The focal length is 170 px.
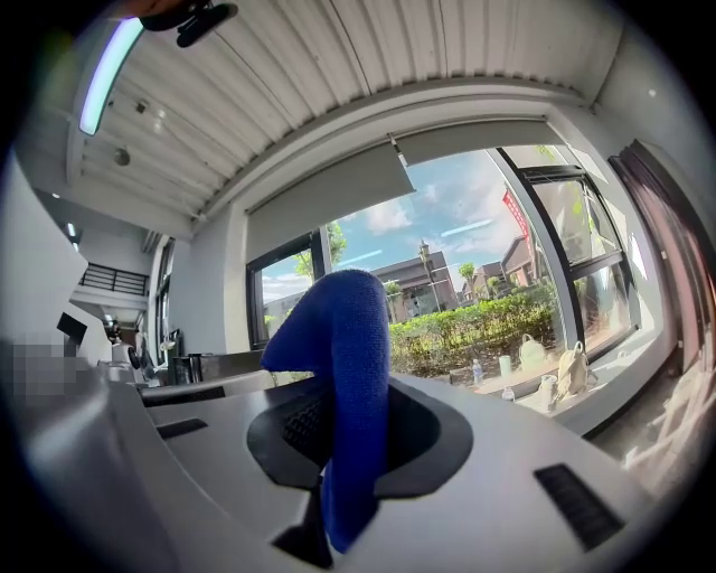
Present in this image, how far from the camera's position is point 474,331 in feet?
3.25

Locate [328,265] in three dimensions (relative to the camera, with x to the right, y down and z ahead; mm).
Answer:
(-269, -172, 1285)

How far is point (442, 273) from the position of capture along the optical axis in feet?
3.52

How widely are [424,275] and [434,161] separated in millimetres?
1008

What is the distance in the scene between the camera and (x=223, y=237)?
1.44m

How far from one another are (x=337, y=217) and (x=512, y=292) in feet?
4.54

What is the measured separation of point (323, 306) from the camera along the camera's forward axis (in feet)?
0.29

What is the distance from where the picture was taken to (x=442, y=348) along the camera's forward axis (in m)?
1.03

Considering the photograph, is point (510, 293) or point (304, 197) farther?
point (304, 197)

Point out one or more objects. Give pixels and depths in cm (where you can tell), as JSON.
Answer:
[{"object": "ribbed ceiling", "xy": [370, 57]}, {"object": "cloth", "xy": [349, 335], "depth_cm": 7.8}]

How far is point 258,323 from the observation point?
148.9 cm

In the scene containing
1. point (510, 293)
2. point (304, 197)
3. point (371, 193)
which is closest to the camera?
point (510, 293)

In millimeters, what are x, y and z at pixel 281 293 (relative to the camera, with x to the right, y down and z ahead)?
(-748, 53, 1454)

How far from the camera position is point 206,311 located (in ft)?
4.51

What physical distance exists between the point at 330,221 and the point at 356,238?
24.8cm

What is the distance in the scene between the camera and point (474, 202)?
104.8 cm

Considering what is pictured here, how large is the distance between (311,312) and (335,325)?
0.02 m

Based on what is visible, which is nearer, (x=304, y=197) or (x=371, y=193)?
(x=371, y=193)
